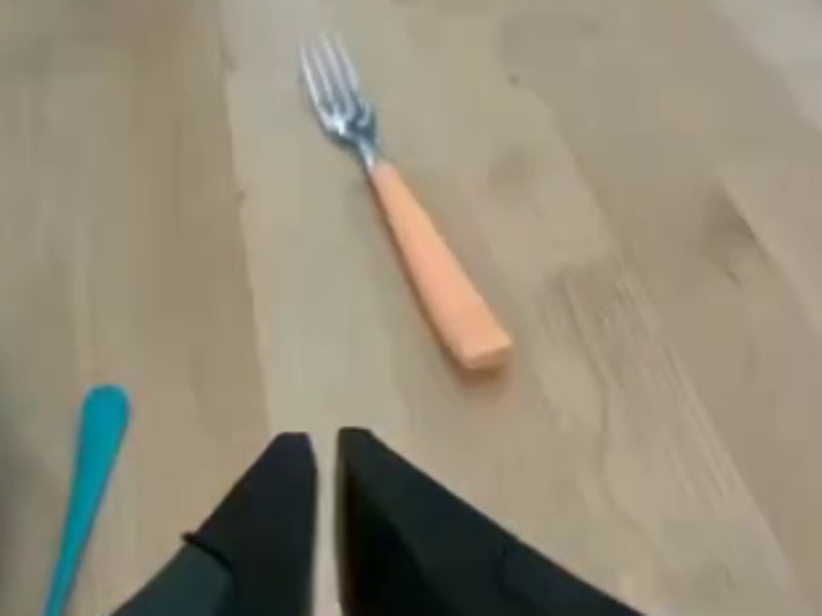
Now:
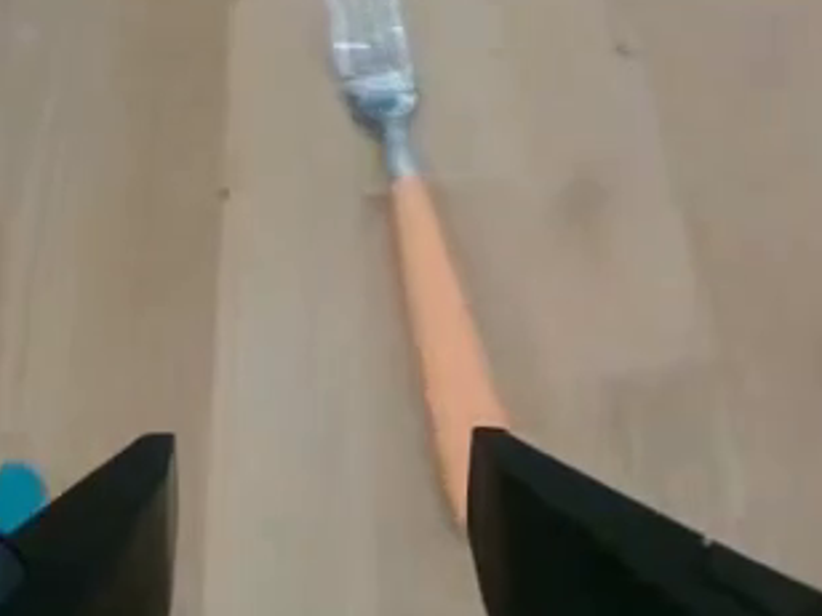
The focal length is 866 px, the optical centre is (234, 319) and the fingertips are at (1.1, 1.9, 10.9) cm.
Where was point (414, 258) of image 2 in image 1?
[396, 215]
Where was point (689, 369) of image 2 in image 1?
[604, 258]
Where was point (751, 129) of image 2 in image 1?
[613, 117]
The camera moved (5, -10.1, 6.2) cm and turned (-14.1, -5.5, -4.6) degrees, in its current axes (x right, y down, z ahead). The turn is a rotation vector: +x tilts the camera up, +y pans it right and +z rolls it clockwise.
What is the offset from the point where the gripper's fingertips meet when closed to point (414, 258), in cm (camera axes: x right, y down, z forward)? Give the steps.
Match in image 1: (396, 215)
Lens distortion: small
Corrected for the turn = (396, 215) rotated by (14.1, 5.5, 4.6) degrees = (515, 1)
Parallax in y = 1 - 258 = -257 px
Pixels from centre = 1 - 319 = -318 px
Depth = (focal length · move down - pixels from centre · move ahead) / parallax = (866 · (-10.1) - (-318) · 6.2) / (-257) = (-8746.6 - (-1971.6)) / (-257) = -6775 / (-257) = 26.4 cm
Right of the camera = (x - centre x) · depth / focal length = (414 - 234) · 26.4 / 866 = 5.5 cm
Down from the camera = (y - centre y) · depth / focal length = (258 - 319) · 26.4 / 866 = -1.9 cm
From the fingertips = (right, down, depth) - fingertips = (5.5, -1.9, 26.4) - (1.1, 1.9, 10.9) = (4.4, -3.8, 15.5) cm
Between the fingers? no
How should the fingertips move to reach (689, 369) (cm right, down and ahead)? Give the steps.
Match in image 1: (604, 258)
Lens distortion: small
Corrected for the turn = (604, 258) rotated by (14.1, 5.5, 4.6) degrees = (741, 64)
Parallax in y = 64 - 369 = -305 px
Pixels from centre = 64 - 319 = -255 px
Depth = (focal length · move down - pixels from centre · move ahead) / parallax = (866 · (-10.1) - (-255) · 6.2) / (-305) = (-8746.6 - (-1581)) / (-305) = -7165.6 / (-305) = 23.5 cm
Right of the camera = (x - centre x) · depth / focal length = (689 - 234) · 23.5 / 866 = 12.3 cm
Down from the camera = (y - centre y) · depth / focal length = (369 - 319) · 23.5 / 866 = 1.4 cm
From the fingertips = (right, down, depth) - fingertips = (12.3, 1.4, 23.5) - (1.1, 1.9, 10.9) = (11.2, -0.5, 12.6) cm
Between the fingers? no
